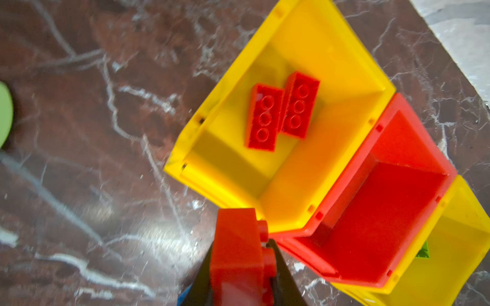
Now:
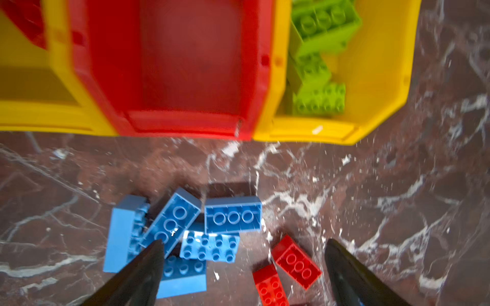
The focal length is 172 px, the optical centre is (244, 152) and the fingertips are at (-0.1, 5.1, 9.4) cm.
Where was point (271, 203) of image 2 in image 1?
out of view
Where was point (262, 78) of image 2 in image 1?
[383, 281]
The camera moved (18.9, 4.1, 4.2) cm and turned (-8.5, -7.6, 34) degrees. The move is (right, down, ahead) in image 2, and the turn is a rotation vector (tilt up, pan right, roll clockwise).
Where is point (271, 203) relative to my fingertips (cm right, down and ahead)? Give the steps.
Same point in image 1: out of view, so can't triangulate
Depth by eye ≈ 22.5 cm
Right of the camera ≈ 3.6 cm
Down from the camera ≈ 6.2 cm
Offset = (right, down, depth) - fingertips = (3.6, 6.2, 22.5) - (-0.1, 5.1, 9.4) = (3.7, 1.1, 13.1) cm
Would the fingertips close on that exact spot? no
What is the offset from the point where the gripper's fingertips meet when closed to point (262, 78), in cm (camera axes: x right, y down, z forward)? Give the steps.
Same point in image 1: (383, 281)
Lens distortion: small
Corrected for the turn = (383, 281) rotated by (8.5, 7.6, -34) degrees = (462, 151)
Parallax in x = 462 - 262 = 200 px
Pixels from centre = 462 - 244 = 218 px
Depth = (focal length × move right - pixels from centre × move ahead) / parallax = (172 × 18.9 - 218 × 4.2) / 200 = (3250.8 - 915.6) / 200 = 2335.2 / 200 = 11.7 cm
Right of the camera ≈ 1.3 cm
Down from the camera ≈ -4.7 cm
Offset = (right, down, depth) - fingertips = (1.3, -4.7, 11.7) - (-0.1, 5.1, 9.4) = (1.4, -9.8, 2.3) cm
Would the fingertips close on that exact spot? no
